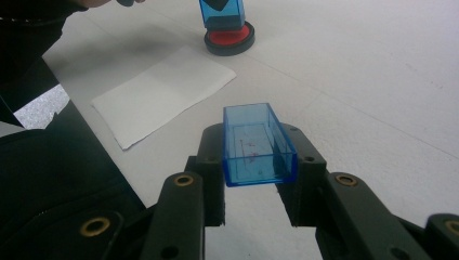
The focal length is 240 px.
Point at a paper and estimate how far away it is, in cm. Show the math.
Location: (141, 105)
Edge pixels: (108, 125), (211, 61)
Size in pixels = √((211 - 108)² + (125 - 61)²) = 121 px
True size ≈ 14.8 cm
Depth = focal length · true size / size in pixels = 240 · 14.8 / 121 = 29.4 cm
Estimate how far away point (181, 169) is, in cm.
21.7
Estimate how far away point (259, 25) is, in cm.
33.9
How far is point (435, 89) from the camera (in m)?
0.22
